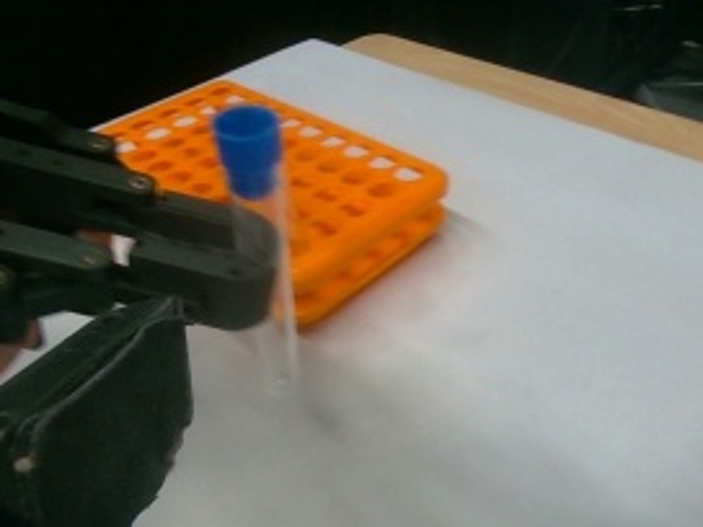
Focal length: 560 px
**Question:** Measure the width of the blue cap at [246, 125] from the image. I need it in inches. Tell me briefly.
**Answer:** A gripper closing on the blue cap at [246, 125] needs an opening of about 0.6 in.

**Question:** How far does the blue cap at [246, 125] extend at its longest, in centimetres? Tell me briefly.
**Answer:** The physical length of the blue cap at [246, 125] comes to roughly 2.2 cm.

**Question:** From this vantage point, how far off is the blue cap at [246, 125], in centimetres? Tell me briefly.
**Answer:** The range from the camera to the blue cap at [246, 125] is 13.6 cm.

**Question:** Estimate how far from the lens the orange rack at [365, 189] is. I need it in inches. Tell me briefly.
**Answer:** The depth of the orange rack at [365, 189] is 12.7 in.

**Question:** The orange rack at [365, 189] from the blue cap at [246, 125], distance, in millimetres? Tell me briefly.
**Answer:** The orange rack at [365, 189] and the blue cap at [246, 125] are 188 mm apart.

